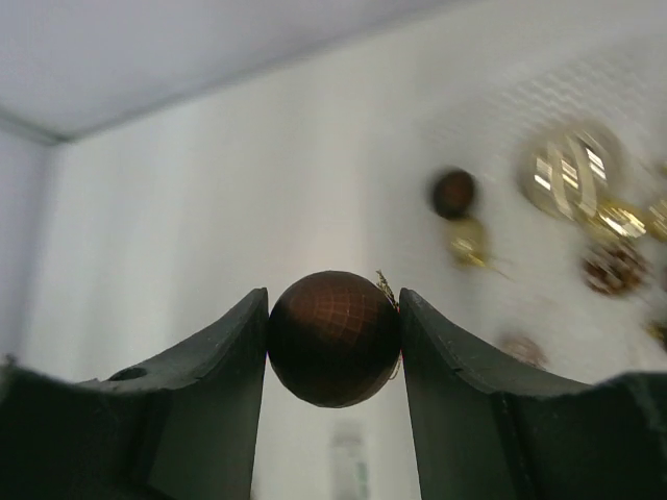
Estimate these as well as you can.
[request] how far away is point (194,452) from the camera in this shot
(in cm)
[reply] Estimated at 6.8 cm.
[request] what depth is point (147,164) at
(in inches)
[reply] About 26.0 in from the camera.
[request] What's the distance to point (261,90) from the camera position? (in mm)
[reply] Approximately 568 mm.
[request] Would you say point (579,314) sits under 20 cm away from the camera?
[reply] nope
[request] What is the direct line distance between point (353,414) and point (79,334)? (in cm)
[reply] 49.9 cm
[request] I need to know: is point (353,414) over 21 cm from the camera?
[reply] yep
